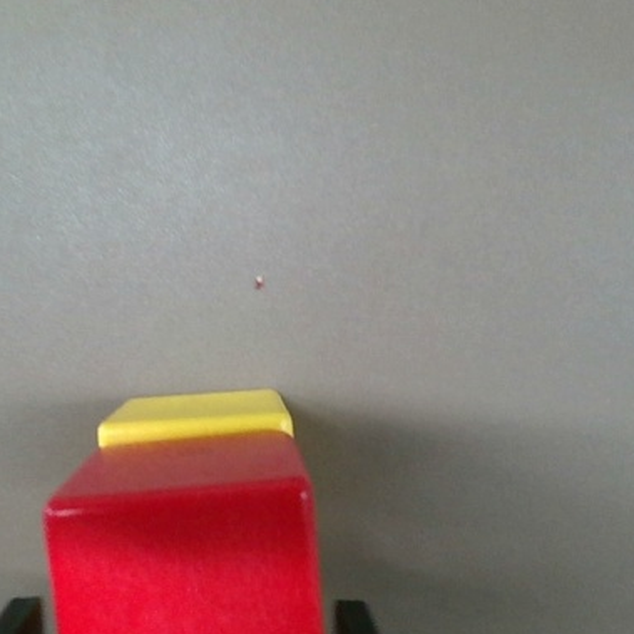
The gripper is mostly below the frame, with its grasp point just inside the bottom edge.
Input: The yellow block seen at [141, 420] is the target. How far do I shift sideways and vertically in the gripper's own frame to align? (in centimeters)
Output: Go 1.3 cm to the left and 5.1 cm up.
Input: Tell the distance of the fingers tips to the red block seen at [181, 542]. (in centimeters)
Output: Approximately 5.3 cm.
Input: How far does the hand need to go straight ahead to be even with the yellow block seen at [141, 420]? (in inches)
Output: Approximately 0.4 in.
